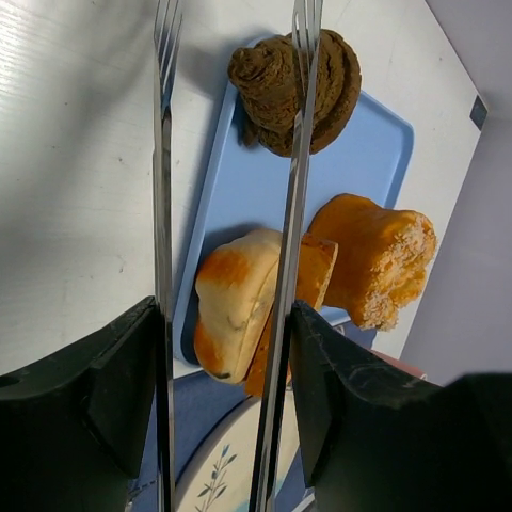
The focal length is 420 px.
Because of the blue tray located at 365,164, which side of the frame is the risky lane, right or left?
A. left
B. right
B

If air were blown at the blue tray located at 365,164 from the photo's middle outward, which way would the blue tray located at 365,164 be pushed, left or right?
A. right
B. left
A

